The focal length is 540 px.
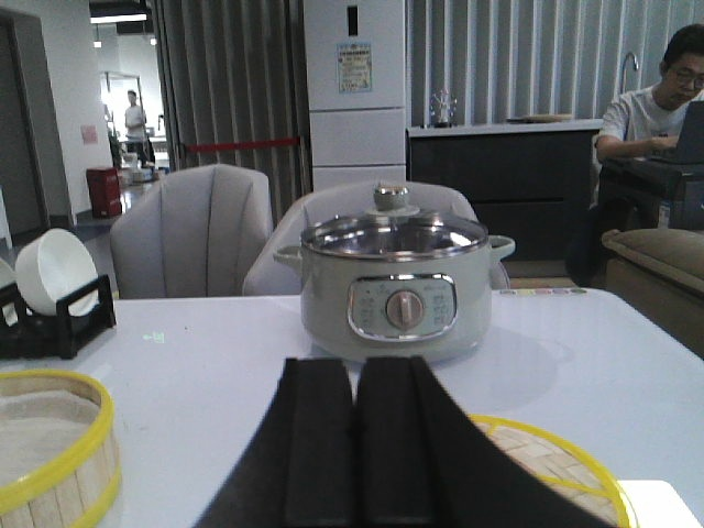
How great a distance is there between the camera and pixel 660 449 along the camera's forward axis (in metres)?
0.469

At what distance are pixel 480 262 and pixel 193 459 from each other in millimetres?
365

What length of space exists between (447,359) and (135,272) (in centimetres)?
114.9

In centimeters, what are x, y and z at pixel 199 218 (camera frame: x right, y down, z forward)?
(-43.7, -9.7, 159.2)

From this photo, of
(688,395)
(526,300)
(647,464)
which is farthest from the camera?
(526,300)

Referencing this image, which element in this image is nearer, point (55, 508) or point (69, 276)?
point (55, 508)

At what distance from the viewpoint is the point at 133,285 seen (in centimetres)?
154.7

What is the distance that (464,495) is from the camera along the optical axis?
0.072m

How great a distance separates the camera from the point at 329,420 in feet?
0.307

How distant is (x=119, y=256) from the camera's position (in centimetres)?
153.0

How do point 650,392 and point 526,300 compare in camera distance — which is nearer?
point 650,392

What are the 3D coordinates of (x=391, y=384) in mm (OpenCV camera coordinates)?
(8, 26, 106)

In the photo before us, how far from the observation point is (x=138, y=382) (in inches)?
24.80

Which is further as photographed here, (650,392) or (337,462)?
(650,392)

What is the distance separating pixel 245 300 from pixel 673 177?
1.471 meters

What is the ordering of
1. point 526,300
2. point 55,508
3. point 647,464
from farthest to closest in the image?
point 526,300, point 647,464, point 55,508

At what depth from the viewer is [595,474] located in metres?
0.405

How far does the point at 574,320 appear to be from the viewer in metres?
0.762

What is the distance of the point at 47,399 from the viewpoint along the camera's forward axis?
51.1 centimetres

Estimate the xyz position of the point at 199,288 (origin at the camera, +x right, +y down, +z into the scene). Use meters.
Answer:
(-0.438, 0.110, 1.595)

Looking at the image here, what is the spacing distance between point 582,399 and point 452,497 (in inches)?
21.43

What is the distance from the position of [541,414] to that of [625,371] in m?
0.146

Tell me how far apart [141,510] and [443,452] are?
42.0 centimetres
